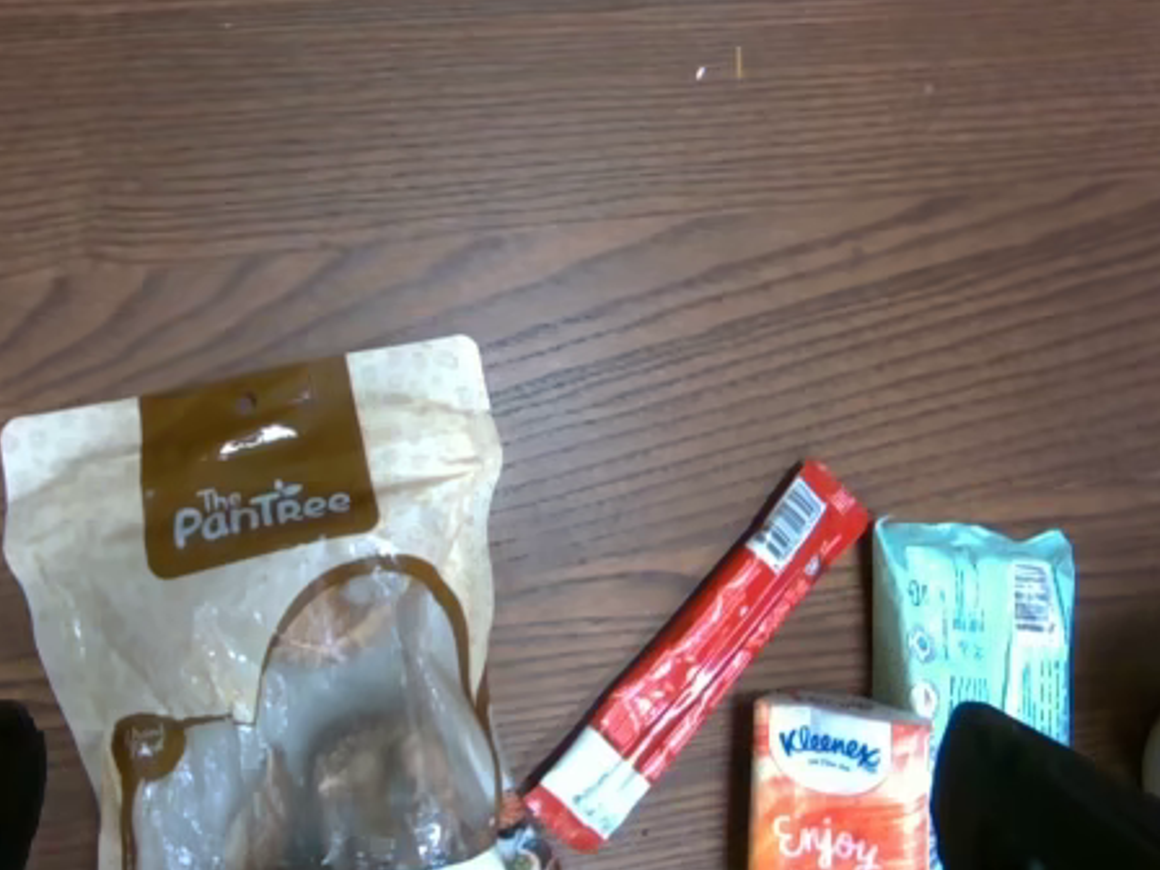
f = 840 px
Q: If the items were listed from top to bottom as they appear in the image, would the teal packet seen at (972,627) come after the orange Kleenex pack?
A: no
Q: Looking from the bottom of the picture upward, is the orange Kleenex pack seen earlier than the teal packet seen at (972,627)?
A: yes
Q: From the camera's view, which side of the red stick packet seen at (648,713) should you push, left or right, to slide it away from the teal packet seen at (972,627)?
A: right
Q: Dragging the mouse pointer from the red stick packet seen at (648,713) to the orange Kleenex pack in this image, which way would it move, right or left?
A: right
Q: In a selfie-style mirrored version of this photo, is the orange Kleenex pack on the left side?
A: yes
